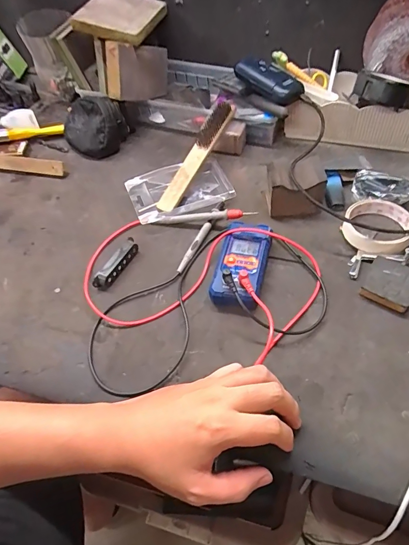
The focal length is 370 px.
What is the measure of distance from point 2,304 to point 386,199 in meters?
0.505

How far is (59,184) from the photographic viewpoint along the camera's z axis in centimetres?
60.7

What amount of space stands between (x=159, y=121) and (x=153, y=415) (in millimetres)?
523

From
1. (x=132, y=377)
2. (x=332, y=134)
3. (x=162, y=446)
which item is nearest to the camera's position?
(x=162, y=446)

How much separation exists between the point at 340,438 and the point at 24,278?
1.374 feet

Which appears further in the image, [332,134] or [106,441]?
[332,134]

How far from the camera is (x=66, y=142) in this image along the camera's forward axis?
2.139 ft

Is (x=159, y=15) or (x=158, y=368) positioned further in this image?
(x=159, y=15)

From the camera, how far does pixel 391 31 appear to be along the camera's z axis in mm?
534

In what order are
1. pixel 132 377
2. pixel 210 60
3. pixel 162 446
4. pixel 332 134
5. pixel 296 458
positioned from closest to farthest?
pixel 162 446, pixel 296 458, pixel 132 377, pixel 332 134, pixel 210 60

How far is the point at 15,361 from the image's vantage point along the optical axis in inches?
16.52

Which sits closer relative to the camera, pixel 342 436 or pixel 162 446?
pixel 162 446

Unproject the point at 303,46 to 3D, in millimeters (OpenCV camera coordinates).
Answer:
(157, -347, 603)

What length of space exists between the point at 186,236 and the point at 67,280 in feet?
0.526

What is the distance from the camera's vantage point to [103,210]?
0.554 m

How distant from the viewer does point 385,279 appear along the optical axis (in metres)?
0.414

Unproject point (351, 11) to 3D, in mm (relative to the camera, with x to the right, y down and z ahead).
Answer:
(203, -353, 530)

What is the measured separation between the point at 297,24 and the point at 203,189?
292 mm

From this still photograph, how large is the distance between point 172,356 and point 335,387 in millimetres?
176

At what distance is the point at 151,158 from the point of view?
0.617m

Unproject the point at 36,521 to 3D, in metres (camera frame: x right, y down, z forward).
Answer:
(-0.218, 0.326, 0.472)

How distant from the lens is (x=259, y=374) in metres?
0.320

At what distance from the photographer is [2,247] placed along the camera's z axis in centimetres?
52.7
